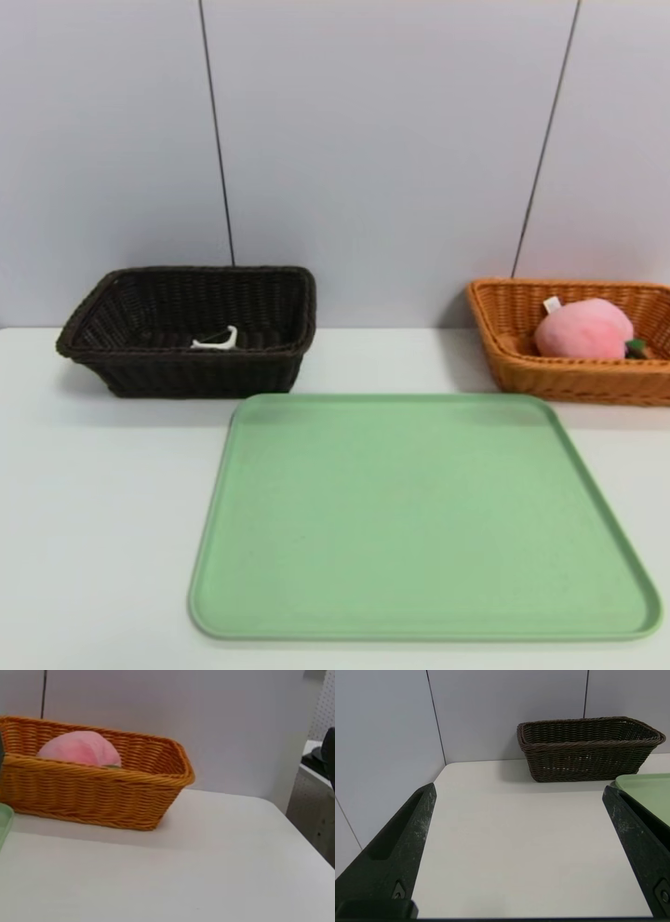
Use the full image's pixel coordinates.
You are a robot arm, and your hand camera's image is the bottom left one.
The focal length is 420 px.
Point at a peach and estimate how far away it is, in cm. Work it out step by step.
Position in the image: (78, 748)
Opposite edges: (47, 741), (118, 752)
Apparent size = sqrt((118 - 47)^2 + (752 - 741)^2) = 72 px
Physical size ≈ 9.7 cm
Distance = focal length * physical size / apparent size = 420 * 9.7 / 72 = 56.6 cm
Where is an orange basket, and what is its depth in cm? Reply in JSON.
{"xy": [89, 789], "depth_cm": 50.3}
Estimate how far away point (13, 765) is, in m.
0.483
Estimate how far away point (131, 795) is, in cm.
50.4
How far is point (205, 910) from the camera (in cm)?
40.0
